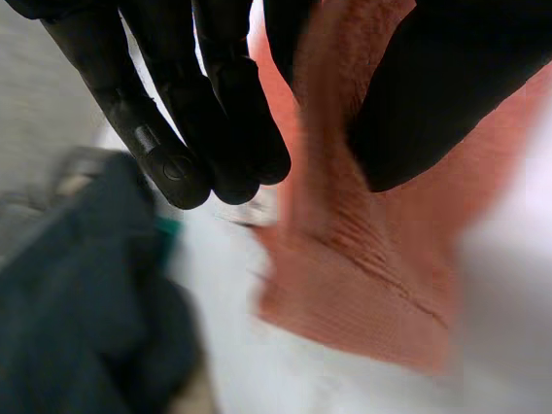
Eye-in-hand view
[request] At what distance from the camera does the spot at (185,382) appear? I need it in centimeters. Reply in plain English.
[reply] The depth is 28.1 centimeters.
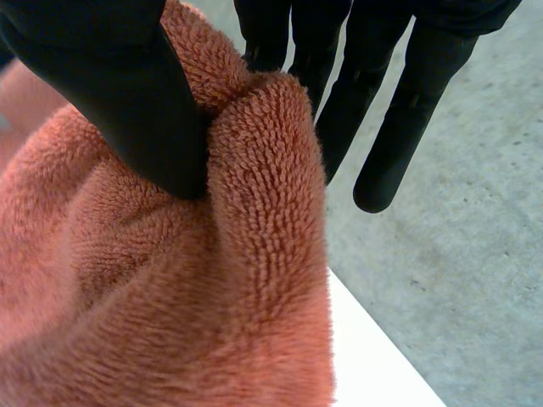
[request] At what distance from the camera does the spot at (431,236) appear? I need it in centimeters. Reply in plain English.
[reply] The depth is 56.3 centimeters.
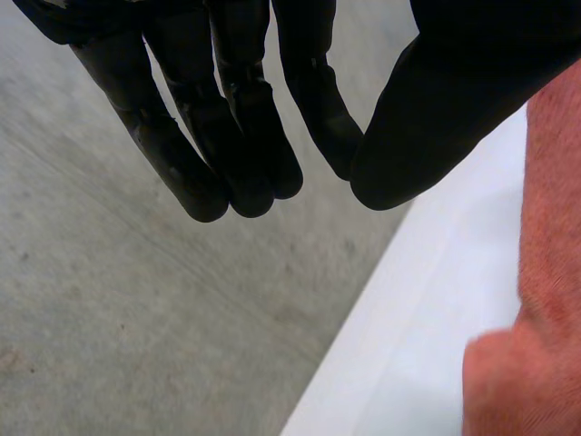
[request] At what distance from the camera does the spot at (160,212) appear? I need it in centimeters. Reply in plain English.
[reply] The depth is 59.0 centimeters.
